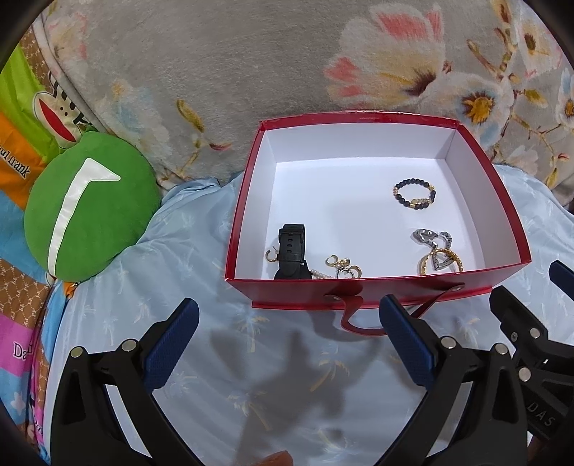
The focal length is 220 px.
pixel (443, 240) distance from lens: 10 inches
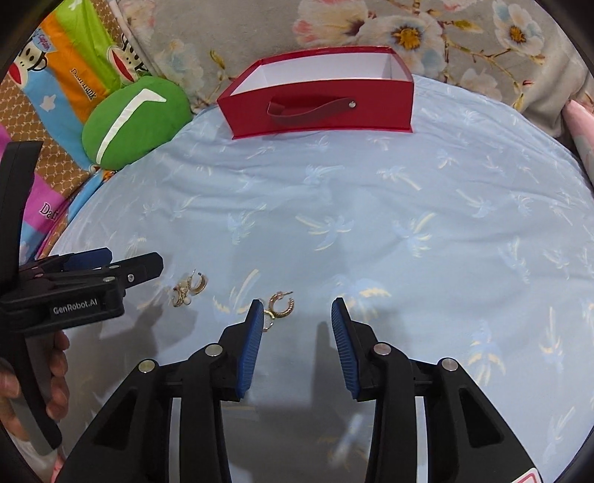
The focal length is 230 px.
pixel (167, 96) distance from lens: 19 inches
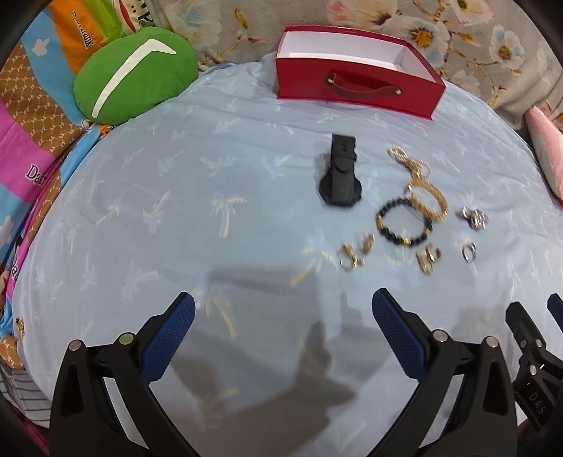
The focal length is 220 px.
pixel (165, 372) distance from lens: 5 inches
